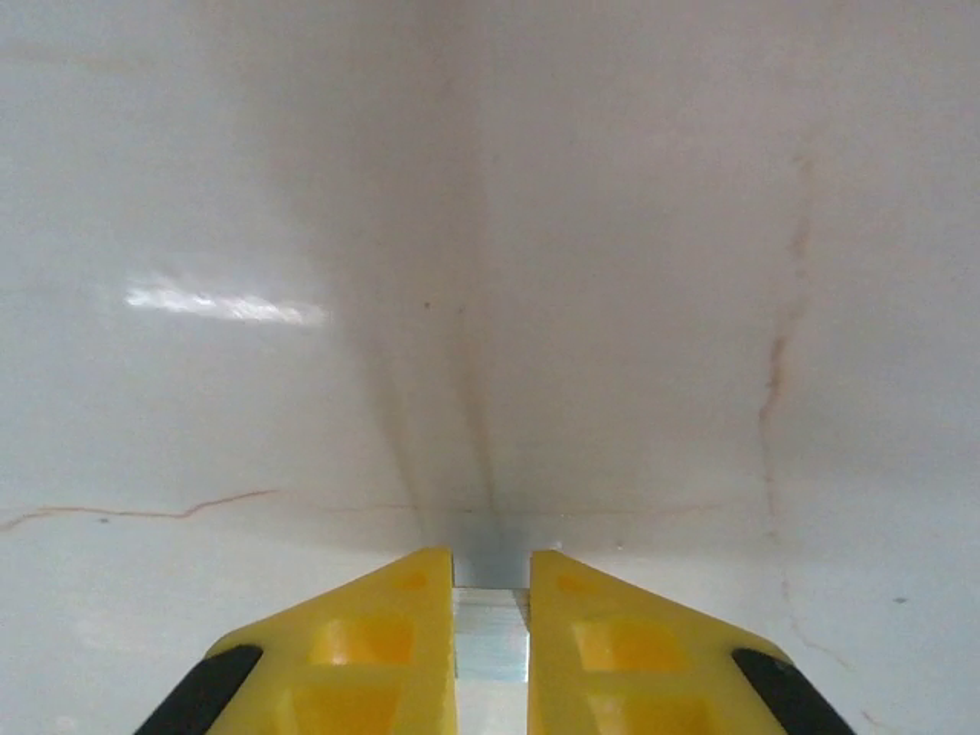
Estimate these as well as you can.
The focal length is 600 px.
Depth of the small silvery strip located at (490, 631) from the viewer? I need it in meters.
about 0.103 metres
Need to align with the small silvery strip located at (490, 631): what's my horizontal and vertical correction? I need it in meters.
left: 0.001 metres / down: 0.014 metres
